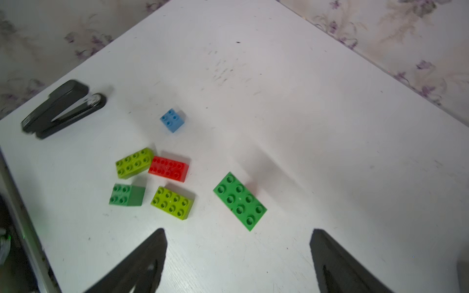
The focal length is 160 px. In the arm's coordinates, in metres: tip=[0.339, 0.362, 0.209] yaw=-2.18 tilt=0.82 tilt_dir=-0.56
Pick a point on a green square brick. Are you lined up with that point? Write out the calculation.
Green square brick: pixel (245, 205)
Going straight down, the gripper lands at: (241, 224)
Offset right in the image ≈ 0.005 m
Offset up in the image ≈ 0.019 m
Image right, in the arm's axes = (cos(yaw), sin(yaw)) = (cos(-2.18), sin(-2.18)) = (-0.572, -0.820)
Image up, in the arm's axes = (-sin(yaw), cos(yaw)) = (0.820, -0.572)
Move = offset right × image right + offset up × image up = 0.005 × (-0.572, -0.820) + 0.019 × (0.820, -0.572) = (0.013, -0.015) m
Goal = tip + move = (0.339, 0.362) + (0.013, -0.015) = (0.352, 0.347) m
Distance to move = √(0.013² + (-0.015)²) = 0.01985 m
Lined up (within 0.02 m)? 0.01985 < 0.02, so yes
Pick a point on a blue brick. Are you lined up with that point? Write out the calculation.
Blue brick: pixel (171, 119)
Going straight down, the gripper lands at: (241, 224)
Offset right in the image ≈ -0.142 m
Offset up in the image ≈ 0.173 m
Image right, in the arm's axes = (cos(yaw), sin(yaw)) = (cos(-2.18), sin(-2.18)) = (-0.572, -0.820)
Image up, in the arm's axes = (-sin(yaw), cos(yaw)) = (0.820, -0.572)
Move = offset right × image right + offset up × image up = -0.142 × (-0.572, -0.820) + 0.173 × (0.820, -0.572) = (0.223, 0.017) m
Goal = tip + move = (0.339, 0.362) + (0.223, 0.017) = (0.562, 0.379) m
Distance to move = √(0.223² + 0.017²) = 0.224 m
Lined up (within 0.02 m)? 0.224 ≥ 0.02, so no
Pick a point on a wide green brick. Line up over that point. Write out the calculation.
Wide green brick: pixel (135, 163)
Going straight down, the gripper lands at: (241, 224)
Offset right in the image ≈ -0.197 m
Offset up in the image ≈ 0.089 m
Image right, in the arm's axes = (cos(yaw), sin(yaw)) = (cos(-2.18), sin(-2.18)) = (-0.572, -0.820)
Image up, in the arm's axes = (-sin(yaw), cos(yaw)) = (0.820, -0.572)
Move = offset right × image right + offset up × image up = -0.197 × (-0.572, -0.820) + 0.089 × (0.820, -0.572) = (0.186, 0.111) m
Goal = tip + move = (0.339, 0.362) + (0.186, 0.111) = (0.525, 0.473) m
Distance to move = √(0.186² + 0.111²) = 0.217 m
Lined up before the move (within 0.02 m)? 0.217 ≥ 0.02, so no
